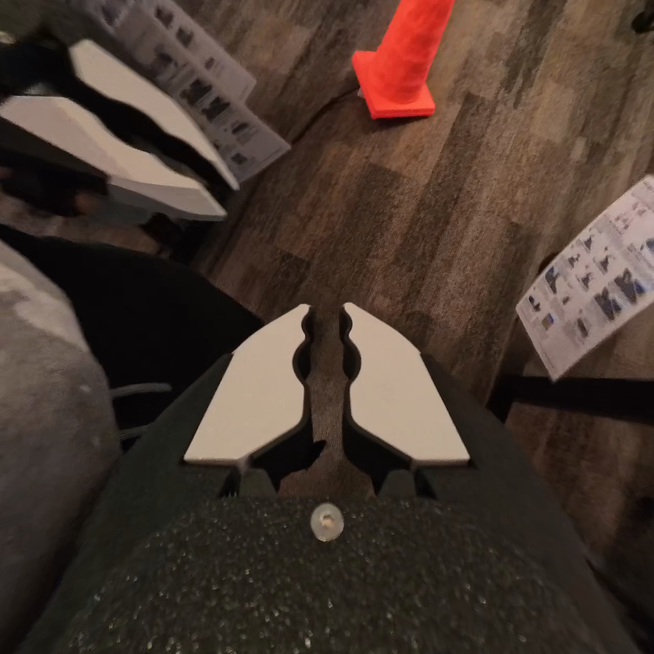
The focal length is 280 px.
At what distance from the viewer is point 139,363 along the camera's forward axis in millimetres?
194

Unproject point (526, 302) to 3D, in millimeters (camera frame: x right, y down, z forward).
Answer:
(636, -80, 887)

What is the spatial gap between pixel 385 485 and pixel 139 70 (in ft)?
0.742

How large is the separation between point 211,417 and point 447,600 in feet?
0.196

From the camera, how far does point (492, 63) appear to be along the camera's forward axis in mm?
1232

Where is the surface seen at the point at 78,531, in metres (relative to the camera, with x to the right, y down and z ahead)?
(-0.094, 0.078, 0.107)

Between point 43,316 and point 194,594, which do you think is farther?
point 43,316

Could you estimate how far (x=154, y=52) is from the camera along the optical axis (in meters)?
0.560

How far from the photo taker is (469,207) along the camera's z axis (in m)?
1.124

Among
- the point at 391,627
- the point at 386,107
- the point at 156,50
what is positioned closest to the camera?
the point at 391,627

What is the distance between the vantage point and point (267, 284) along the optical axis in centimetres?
107.1

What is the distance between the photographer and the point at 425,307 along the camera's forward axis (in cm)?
105.9

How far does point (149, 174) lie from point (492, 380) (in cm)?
115.0

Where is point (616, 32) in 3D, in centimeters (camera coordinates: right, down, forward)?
(132.3, -134.6, 126.4)

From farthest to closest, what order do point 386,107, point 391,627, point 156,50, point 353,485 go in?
point 386,107 > point 353,485 > point 156,50 > point 391,627

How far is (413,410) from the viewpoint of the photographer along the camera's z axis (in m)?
0.075

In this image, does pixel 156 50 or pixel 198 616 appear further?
pixel 156 50

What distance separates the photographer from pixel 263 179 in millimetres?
1139

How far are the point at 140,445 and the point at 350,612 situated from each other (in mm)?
56

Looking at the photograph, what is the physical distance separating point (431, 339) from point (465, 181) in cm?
67.7

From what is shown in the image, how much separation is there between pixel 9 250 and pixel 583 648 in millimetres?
266

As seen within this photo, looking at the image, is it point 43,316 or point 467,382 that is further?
point 467,382

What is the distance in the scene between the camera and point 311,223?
3.644ft
